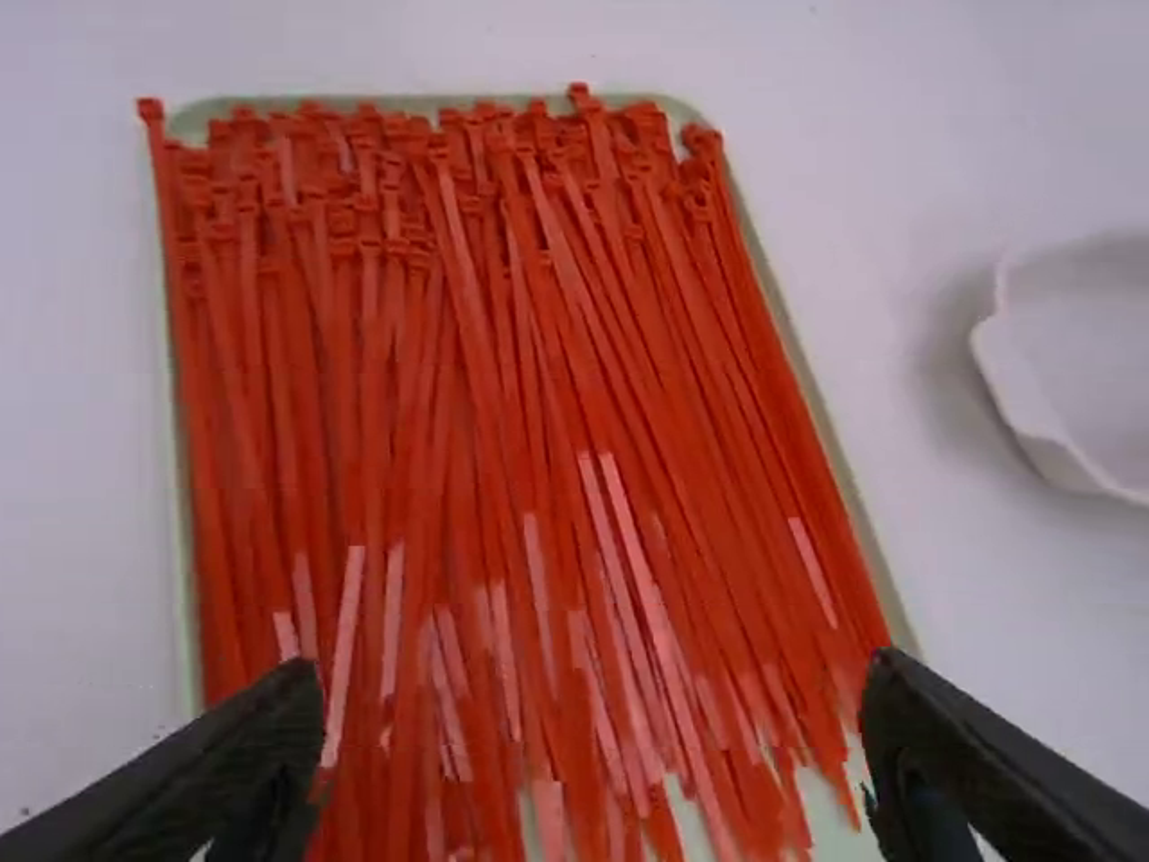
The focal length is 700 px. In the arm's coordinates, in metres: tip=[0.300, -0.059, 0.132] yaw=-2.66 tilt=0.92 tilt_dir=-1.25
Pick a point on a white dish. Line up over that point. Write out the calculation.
White dish: at (1078, 378)
Spot straight below the gripper: (495, 738)
Gap right in the picture ≈ 0.299 m
Gap up in the picture ≈ 0.178 m
Picture right, in the arm's axes = (cos(yaw), sin(yaw)) = (cos(-2.66), sin(-2.66)) = (-0.886, -0.463)
Picture up, in the arm's axes = (-sin(yaw), cos(yaw)) = (0.463, -0.886)
Move = gap right × picture right + gap up × picture up = 0.299 × (-0.886, -0.463) + 0.178 × (0.463, -0.886) = (-0.182, -0.296) m
New position = tip + move = (0.300, -0.059) + (-0.182, -0.296) = (0.118, -0.355) m
Distance to move = √((-0.182)² + (-0.296)²) = 0.347 m
Lined up already (within 0.02 m)? 0.347 ≥ 0.02, so no
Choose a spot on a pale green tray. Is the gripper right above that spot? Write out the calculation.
Pale green tray: at (817, 487)
Spot straight below the gripper: (495, 738)
Gap right in the picture ≈ 0.132 m
Gap up in the picture ≈ 0.099 m
Picture right, in the arm's axes = (cos(yaw), sin(yaw)) = (cos(-2.66), sin(-2.66)) = (-0.886, -0.463)
Picture up, in the arm's axes = (-sin(yaw), cos(yaw)) = (0.463, -0.886)
Move = gap right × picture right + gap up × picture up = 0.132 × (-0.886, -0.463) + 0.099 × (0.463, -0.886) = (-0.071, -0.149) m
New position = tip + move = (0.300, -0.059) + (-0.071, -0.149) = (0.229, -0.208) m
Distance to move = √((-0.071)² + (-0.149)²) = 0.165 m
Lined up (within 0.02 m)? 0.165 ≥ 0.02, so no
